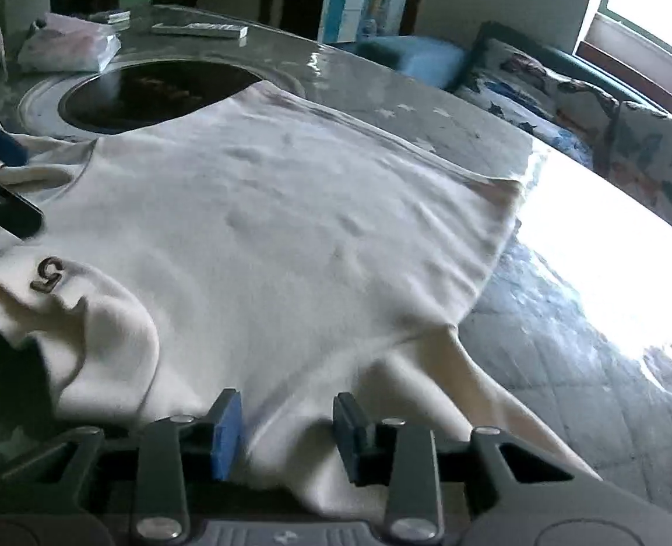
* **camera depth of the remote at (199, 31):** 60 centimeters
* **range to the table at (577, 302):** 28 centimeters
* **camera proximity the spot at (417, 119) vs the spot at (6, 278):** the spot at (6, 278)
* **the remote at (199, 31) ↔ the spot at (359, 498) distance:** 70 centimeters
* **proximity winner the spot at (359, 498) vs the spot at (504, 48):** the spot at (359, 498)
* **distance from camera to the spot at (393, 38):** 140 centimeters
